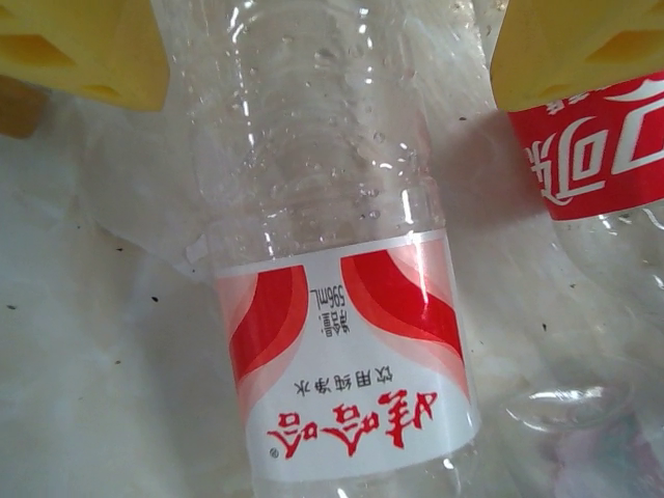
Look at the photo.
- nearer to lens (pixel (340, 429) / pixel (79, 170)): pixel (340, 429)
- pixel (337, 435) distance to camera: 0.09 m
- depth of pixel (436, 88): 0.15 m
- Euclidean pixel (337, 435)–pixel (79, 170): 0.13 m
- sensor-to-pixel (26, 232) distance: 0.14 m
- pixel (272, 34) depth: 0.15 m
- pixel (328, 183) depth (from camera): 0.15 m
